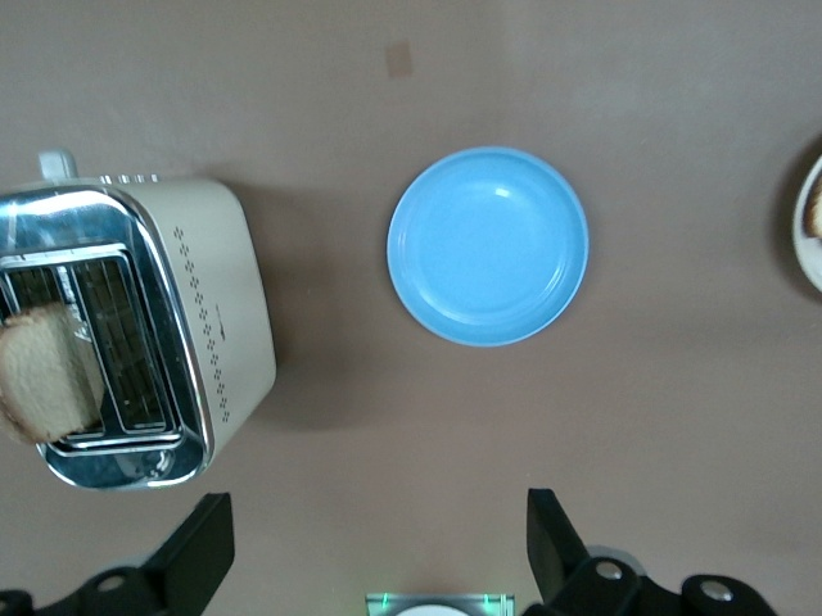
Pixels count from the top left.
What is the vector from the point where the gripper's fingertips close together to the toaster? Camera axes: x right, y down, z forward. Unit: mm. -183, -104, 192
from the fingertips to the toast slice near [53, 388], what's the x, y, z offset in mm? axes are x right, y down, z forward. -265, -5, 211
